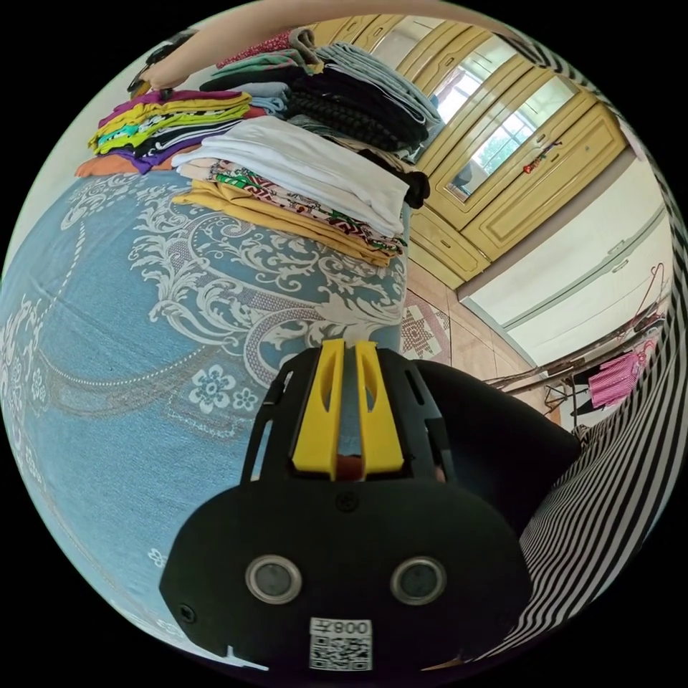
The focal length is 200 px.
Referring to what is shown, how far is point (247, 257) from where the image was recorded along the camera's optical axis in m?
0.301

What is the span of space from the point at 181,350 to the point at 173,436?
0.363ft

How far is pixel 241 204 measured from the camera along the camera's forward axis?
1.012ft

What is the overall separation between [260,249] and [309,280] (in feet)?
0.368

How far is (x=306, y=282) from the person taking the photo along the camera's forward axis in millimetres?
325

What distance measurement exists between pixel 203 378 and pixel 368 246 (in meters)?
0.366

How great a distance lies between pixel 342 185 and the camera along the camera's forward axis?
0.327 meters

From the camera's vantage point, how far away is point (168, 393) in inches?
7.41

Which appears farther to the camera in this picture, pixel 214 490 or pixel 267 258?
pixel 267 258

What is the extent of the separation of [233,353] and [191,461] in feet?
0.485

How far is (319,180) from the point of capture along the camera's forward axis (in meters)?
0.317

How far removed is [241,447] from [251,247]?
0.322m

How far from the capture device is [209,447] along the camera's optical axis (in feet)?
0.616

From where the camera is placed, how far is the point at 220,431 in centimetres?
20.0

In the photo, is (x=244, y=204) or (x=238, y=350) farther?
(x=244, y=204)

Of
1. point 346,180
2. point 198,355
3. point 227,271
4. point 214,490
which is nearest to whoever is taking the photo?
point 214,490

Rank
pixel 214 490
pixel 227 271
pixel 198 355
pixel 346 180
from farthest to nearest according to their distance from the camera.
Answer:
pixel 346 180, pixel 227 271, pixel 198 355, pixel 214 490

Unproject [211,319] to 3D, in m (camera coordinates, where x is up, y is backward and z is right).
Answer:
(0.044, -0.243, -0.189)

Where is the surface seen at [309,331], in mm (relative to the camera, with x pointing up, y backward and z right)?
(28, -294, -55)

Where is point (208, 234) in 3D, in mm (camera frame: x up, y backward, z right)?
(216, -287, -258)

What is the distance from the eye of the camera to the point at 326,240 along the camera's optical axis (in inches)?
14.65

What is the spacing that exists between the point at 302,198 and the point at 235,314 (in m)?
0.260

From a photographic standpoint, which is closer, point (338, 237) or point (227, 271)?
point (227, 271)
